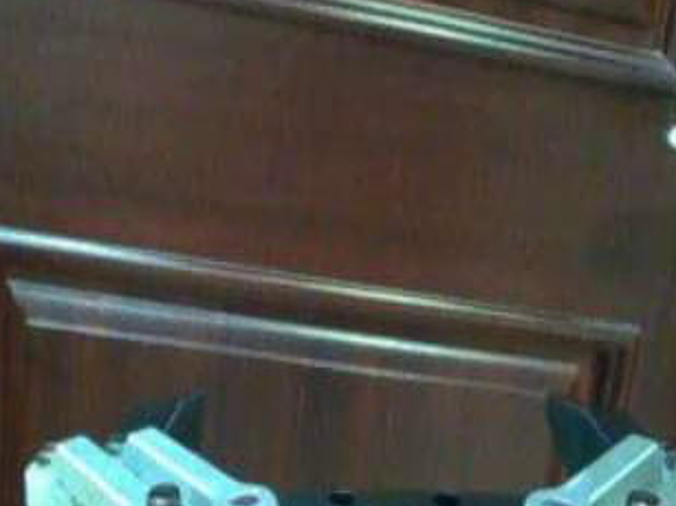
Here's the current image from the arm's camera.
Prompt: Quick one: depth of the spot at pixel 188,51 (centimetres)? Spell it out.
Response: Forty centimetres

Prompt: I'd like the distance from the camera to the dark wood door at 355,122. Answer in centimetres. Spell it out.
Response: Forty-two centimetres

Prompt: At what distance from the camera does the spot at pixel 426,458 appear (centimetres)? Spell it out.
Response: Forty-eight centimetres

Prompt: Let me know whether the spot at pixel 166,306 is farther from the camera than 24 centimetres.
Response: Yes

